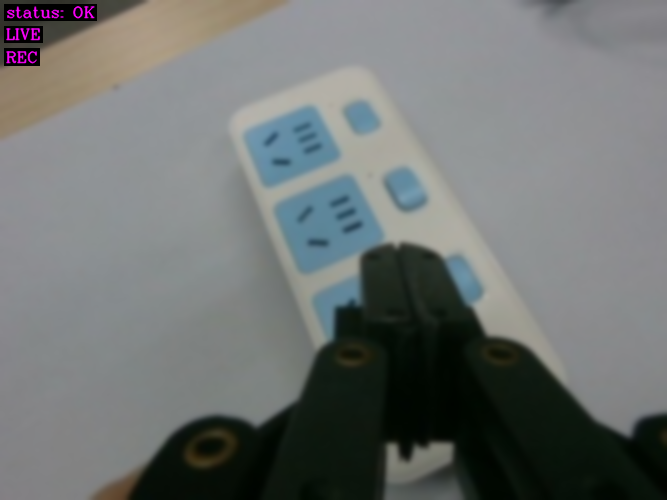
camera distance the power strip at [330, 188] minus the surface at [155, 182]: -5.4 cm
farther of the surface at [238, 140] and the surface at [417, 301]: the surface at [238, 140]
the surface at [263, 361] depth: 18.4 cm
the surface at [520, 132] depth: 21.7 cm
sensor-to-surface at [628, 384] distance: 16.1 cm
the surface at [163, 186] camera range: 23.2 cm
